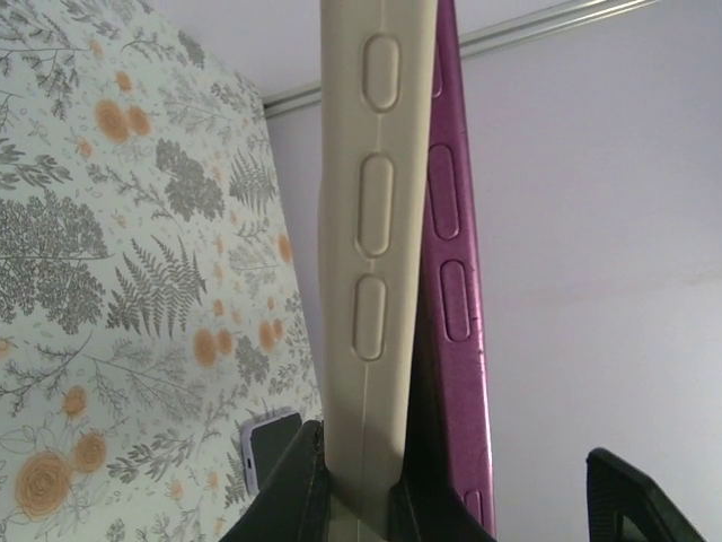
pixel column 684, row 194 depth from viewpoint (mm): 714
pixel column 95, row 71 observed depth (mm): 432
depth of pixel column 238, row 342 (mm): 582
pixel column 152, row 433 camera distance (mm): 414
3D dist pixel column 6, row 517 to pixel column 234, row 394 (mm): 274
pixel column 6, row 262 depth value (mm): 313
